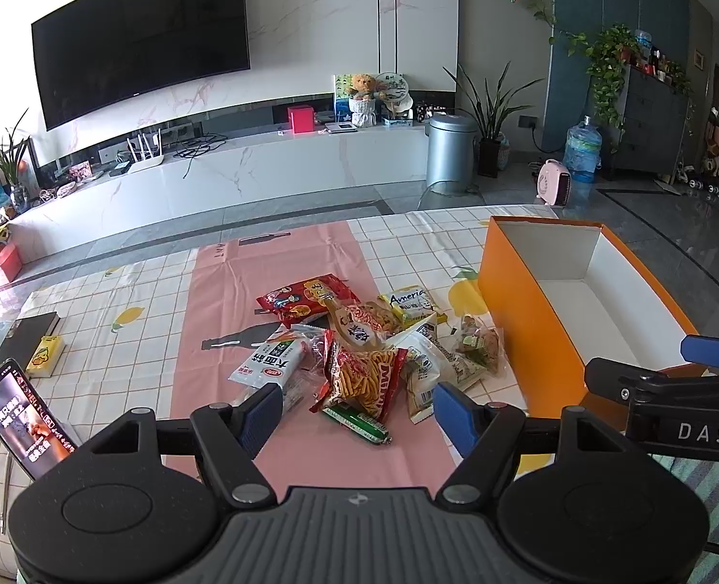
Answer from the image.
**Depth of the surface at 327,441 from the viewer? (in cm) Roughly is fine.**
Approximately 34 centimeters.

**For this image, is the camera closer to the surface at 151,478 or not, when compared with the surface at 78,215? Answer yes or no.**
Yes.

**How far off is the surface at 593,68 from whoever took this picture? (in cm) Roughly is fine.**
Approximately 185 centimeters.

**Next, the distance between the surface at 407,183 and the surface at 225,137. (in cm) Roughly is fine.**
Approximately 106 centimeters.

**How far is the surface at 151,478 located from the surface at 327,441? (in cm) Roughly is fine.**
Approximately 31 centimeters.

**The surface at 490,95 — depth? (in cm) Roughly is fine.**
Approximately 191 centimeters.

